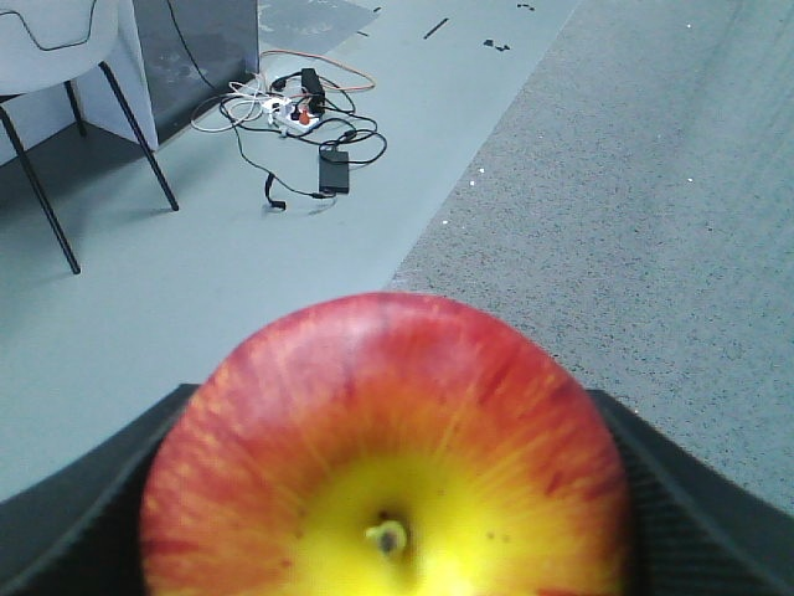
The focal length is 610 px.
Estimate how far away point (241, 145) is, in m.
2.161
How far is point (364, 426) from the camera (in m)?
0.086
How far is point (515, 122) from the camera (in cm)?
87.2
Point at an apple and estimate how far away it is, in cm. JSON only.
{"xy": [387, 443], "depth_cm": 8.6}
